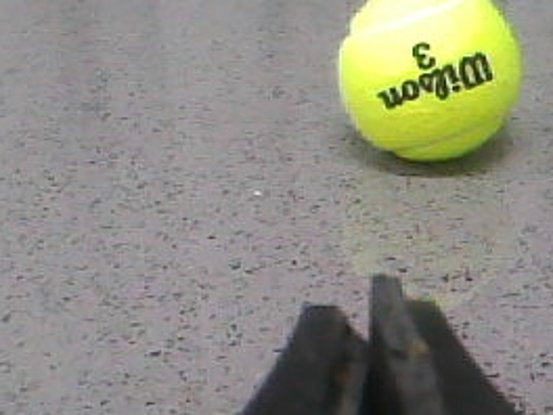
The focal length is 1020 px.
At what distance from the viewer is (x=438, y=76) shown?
1.203ft

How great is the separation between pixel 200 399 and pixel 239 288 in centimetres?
5.6

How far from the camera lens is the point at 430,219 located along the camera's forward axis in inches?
14.15

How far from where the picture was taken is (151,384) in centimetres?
28.3

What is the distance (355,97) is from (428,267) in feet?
0.277

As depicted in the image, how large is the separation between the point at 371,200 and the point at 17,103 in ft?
0.648

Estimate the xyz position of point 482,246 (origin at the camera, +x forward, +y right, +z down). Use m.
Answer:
(0.342, 0.069, 0.013)

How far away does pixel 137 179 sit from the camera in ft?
1.323

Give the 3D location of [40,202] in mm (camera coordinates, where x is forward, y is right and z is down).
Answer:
(391, -87, -2)

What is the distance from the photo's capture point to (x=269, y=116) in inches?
18.01

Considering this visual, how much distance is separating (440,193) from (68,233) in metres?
0.134

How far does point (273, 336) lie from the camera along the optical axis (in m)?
0.300

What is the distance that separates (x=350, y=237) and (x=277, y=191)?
4.7cm

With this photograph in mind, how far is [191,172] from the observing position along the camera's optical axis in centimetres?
40.6

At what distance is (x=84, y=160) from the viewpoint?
423mm

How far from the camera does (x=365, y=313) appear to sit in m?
0.309

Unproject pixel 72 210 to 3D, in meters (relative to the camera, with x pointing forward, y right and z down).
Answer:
(0.382, -0.074, 0.001)
